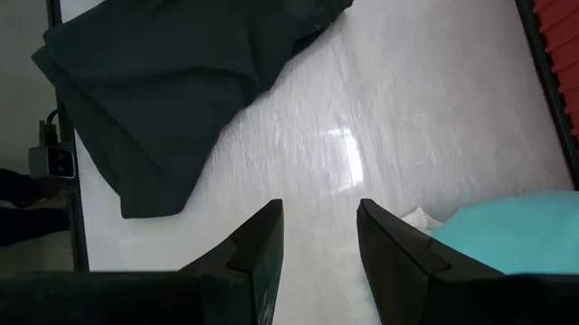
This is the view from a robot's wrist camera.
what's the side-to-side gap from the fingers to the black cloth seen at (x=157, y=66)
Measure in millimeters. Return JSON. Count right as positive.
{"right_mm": -214}
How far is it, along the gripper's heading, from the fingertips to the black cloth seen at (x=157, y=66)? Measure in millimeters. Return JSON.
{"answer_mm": 369}
